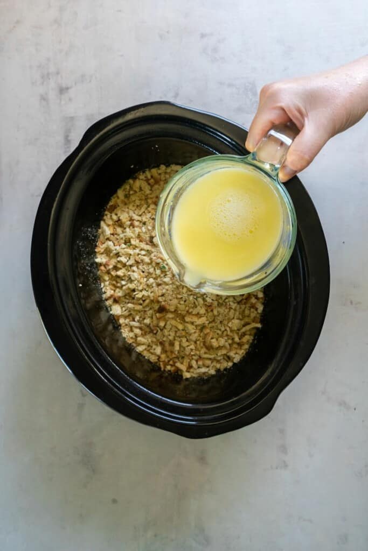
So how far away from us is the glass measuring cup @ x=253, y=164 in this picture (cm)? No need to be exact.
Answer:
61 centimetres
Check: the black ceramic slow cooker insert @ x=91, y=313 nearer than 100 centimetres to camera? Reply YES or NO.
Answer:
YES
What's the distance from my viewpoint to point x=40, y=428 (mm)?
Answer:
756 millimetres
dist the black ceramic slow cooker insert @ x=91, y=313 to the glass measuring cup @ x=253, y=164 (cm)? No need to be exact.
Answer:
22 centimetres
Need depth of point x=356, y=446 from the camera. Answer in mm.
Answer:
761 millimetres
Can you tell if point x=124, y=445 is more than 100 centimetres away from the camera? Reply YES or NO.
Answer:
NO
